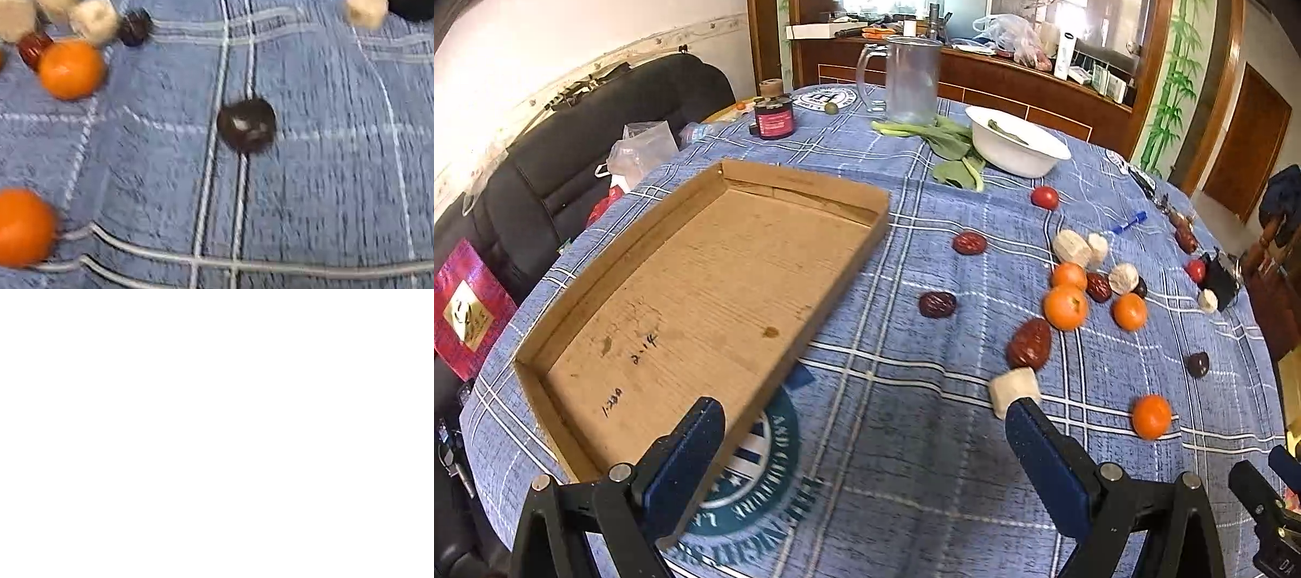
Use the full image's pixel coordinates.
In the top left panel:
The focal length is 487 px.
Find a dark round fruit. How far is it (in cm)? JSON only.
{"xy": [246, 126], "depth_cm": 21.4}
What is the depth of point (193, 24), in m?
0.29
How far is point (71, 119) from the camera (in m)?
0.25
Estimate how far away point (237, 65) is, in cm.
26.3
